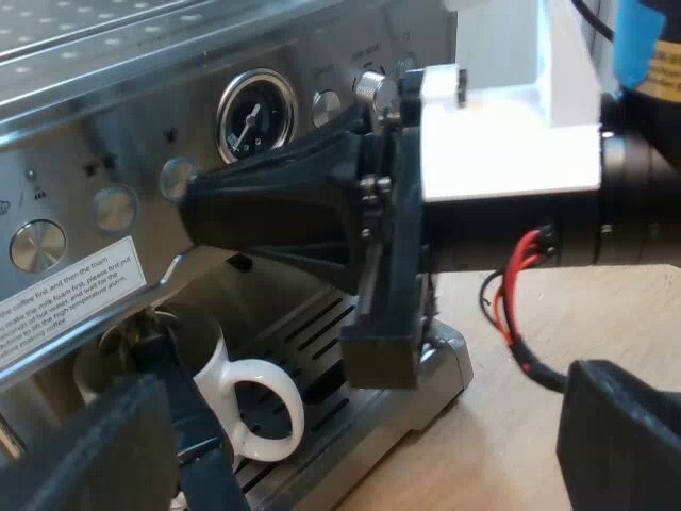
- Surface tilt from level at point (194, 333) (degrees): 11
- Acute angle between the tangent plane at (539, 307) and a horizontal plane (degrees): 0
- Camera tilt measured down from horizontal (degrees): 35
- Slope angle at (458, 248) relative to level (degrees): 83
